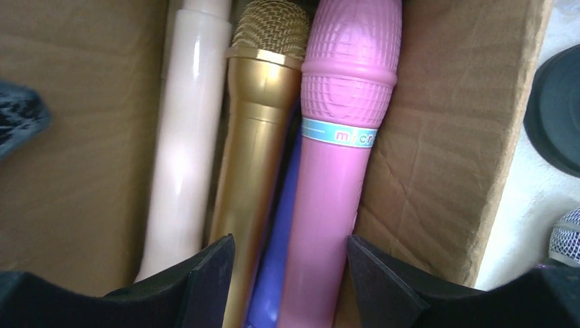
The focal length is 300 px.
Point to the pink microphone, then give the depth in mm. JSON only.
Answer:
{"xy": [335, 171], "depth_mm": 137}

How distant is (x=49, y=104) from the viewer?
0.334 feet

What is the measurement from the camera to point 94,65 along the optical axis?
4.60 inches

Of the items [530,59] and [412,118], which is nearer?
[530,59]

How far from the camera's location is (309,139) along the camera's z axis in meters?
0.140

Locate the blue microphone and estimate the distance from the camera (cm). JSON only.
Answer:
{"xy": [271, 280], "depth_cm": 16.6}

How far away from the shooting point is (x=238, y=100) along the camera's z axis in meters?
0.151

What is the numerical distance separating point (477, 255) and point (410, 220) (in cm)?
3.3

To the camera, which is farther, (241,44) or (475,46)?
(241,44)

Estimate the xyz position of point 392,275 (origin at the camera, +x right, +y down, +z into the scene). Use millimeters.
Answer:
(28, 31, 86)

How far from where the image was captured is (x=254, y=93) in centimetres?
14.5

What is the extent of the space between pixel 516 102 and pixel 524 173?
0.663ft

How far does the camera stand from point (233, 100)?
0.505 feet

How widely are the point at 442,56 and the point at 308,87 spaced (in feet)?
0.182

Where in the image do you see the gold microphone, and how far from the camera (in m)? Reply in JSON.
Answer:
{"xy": [249, 137], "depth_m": 0.151}

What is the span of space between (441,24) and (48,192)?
16.2 centimetres

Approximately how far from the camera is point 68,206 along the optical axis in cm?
12.0

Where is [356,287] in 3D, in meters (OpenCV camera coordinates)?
(0.025, 0.049, 0.120)

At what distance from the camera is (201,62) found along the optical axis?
15.1 centimetres

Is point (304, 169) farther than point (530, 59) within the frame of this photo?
Yes
